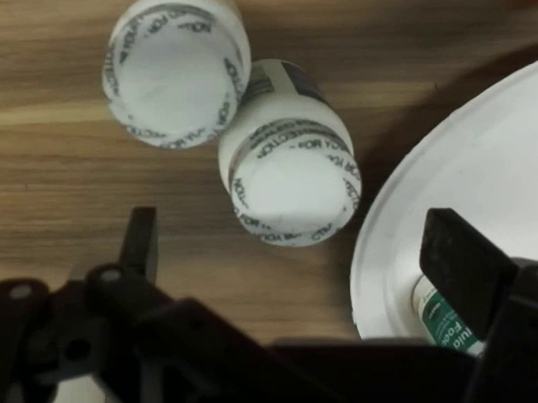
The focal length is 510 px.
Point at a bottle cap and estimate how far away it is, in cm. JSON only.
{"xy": [294, 176], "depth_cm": 15.2}
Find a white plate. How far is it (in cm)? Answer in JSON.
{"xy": [525, 160], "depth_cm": 23.6}
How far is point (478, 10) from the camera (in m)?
0.212
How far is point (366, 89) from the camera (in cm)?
22.7
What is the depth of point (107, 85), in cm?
14.5
